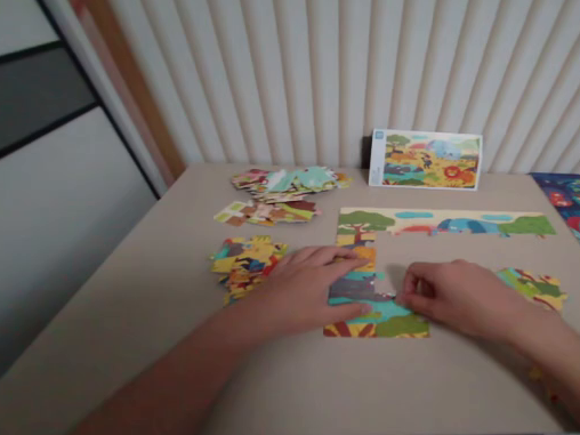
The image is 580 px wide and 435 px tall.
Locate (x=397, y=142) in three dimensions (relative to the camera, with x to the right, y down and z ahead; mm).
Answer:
(162, -153, 516)

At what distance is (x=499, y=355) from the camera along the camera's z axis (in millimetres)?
333

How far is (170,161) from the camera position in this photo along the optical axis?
0.664m

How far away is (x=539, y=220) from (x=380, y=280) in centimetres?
26.1

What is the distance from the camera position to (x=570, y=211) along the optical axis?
454mm

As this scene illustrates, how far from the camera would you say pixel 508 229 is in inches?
17.23

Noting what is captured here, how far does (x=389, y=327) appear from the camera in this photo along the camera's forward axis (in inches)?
14.61

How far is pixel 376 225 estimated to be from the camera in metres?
0.482

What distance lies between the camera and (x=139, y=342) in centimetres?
36.7

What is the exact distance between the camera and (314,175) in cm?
53.8

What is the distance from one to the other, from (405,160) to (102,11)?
45.4 centimetres

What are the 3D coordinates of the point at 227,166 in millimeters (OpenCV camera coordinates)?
(-100, -116, 634)

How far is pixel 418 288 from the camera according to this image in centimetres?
37.7

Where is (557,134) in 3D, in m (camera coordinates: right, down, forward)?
(0.429, -0.173, 0.473)
